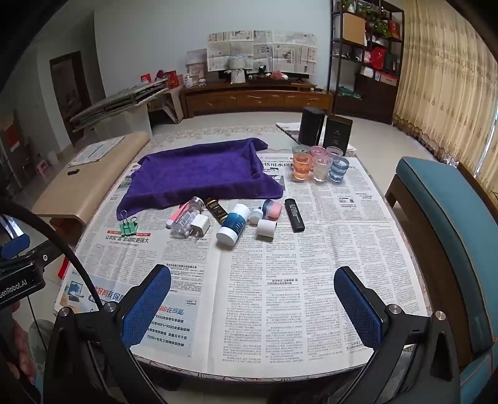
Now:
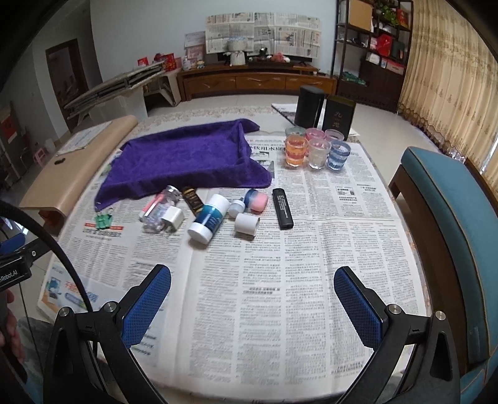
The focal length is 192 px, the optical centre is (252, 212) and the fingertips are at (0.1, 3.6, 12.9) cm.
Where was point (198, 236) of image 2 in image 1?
[227, 238]
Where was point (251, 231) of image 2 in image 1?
[271, 234]
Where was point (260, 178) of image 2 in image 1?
[273, 191]
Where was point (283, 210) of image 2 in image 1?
[295, 216]
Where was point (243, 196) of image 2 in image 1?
[261, 205]
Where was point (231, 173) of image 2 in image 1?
[249, 186]
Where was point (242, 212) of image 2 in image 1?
[261, 218]
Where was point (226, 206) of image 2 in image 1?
[248, 214]
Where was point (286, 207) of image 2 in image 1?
[297, 214]
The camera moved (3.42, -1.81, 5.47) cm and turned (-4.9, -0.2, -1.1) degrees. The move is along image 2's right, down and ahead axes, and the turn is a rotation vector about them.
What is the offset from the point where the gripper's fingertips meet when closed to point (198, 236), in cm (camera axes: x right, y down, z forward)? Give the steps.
Match in image 1: (227, 238)
Lens distortion: small
Corrected for the turn = (227, 238) rotated by (4.9, 0.2, 1.1) degrees = (228, 221)
Shift in x = 228 - 198 = 30 px
Pixels from centre = 228 - 252 = -24 px
Depth = (focal length × move right - pixels from centre × move ahead) / shift = (192 × 3.42 - (-24) × 5.47) / 30 = (656.64 - (-131.28)) / 30 = 787.92 / 30 = 26.3 cm
Right of the camera ≈ -7.7 cm
Down from the camera ≈ 3.4 cm
From the fingertips = (right, down, depth) - fingertips = (-7.7, 3.4, 26.3) - (0.1, 3.6, 12.9) = (-7.8, -0.2, 13.4) cm
Between the fingers? no
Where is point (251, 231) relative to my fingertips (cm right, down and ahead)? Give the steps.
Match in image 1: (271, 234)
Lens distortion: small
Corrected for the turn = (271, 234) rotated by (4.9, 0.2, 1.1) degrees = (271, 218)
Shift in x = 271 - 251 = 20 px
Pixels from centre = 271 - 252 = 19 px
Depth = (focal length × move right - pixels from centre × move ahead) / shift = (192 × 3.42 - 19 × 5.47) / 20 = (656.64 - 103.93) / 20 = 552.71 / 20 = 27.6 cm
Right of the camera = (x - centre x) × depth / focal length = (251 - 252) × 27.6 / 192 = -0.1 cm
Down from the camera = (y - centre y) × depth / focal length = (231 - 212) × 27.6 / 192 = 2.7 cm
From the fingertips = (right, down, depth) - fingertips = (-0.1, 2.7, 27.6) - (0.1, 3.6, 12.9) = (-0.2, -0.9, 14.7) cm
Between the fingers? no
